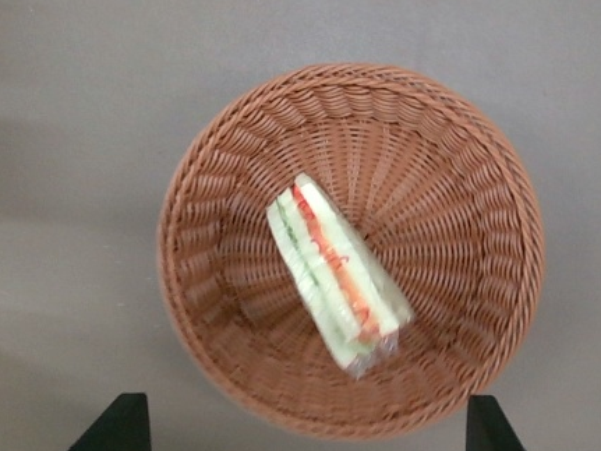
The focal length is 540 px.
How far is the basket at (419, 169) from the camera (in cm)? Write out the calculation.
Physical size ≈ 29.2 cm
Edges: (159, 252), (541, 252)
Size in pixels = 541 - 159 = 382 px
Distance = focal length × physical size / size in pixels = 540 × 29.2 / 382 = 41.3 cm
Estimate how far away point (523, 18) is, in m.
0.43
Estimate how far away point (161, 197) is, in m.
0.46
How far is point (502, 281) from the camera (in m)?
0.43
